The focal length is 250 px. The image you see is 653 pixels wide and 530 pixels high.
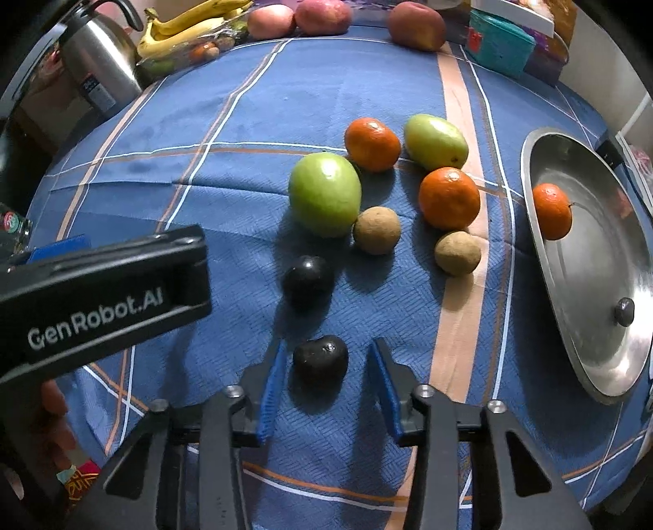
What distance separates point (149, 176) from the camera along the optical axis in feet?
0.57

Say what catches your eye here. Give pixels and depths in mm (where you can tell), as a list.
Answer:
- blue cloth (245, 204): 153 mm
- big green fruit (325, 194): 113 mm
- steel tray (592, 347)

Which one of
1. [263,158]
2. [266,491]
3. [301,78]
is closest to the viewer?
[266,491]

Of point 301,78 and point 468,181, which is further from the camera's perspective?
point 301,78

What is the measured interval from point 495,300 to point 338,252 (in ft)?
0.32

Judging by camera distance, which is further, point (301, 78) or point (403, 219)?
point (301, 78)

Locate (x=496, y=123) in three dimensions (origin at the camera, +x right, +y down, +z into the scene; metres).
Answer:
(0.153, -0.141, 0.152)

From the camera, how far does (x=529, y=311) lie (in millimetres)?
118

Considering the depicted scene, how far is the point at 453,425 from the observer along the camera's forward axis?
5.5 cm

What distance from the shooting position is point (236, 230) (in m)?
0.15

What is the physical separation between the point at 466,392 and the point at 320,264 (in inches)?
4.19

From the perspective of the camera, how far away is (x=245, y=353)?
130 mm

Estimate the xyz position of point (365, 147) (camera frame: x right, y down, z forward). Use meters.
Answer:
(0.023, -0.076, 0.128)

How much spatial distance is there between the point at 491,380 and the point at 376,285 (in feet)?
0.29

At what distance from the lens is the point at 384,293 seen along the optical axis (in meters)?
0.13

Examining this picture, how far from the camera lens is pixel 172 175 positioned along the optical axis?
0.17m

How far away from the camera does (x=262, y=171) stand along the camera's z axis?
0.16 metres

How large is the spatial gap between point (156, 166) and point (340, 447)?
26.2cm
